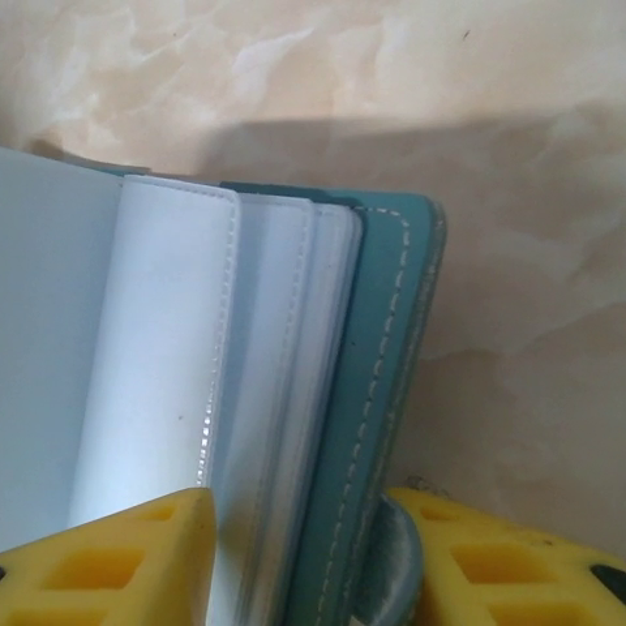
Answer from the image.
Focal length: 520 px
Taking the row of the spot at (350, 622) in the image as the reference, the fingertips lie above it.
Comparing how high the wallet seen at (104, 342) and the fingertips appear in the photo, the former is higher.
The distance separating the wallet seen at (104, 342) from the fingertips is 7.5 centimetres.
